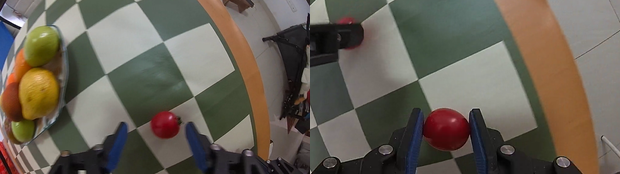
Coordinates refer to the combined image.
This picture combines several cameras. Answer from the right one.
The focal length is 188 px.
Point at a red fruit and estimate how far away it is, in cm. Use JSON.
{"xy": [446, 129], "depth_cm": 11.1}
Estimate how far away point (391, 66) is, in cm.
16.1
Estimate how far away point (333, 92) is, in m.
0.180
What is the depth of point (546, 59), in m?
0.130
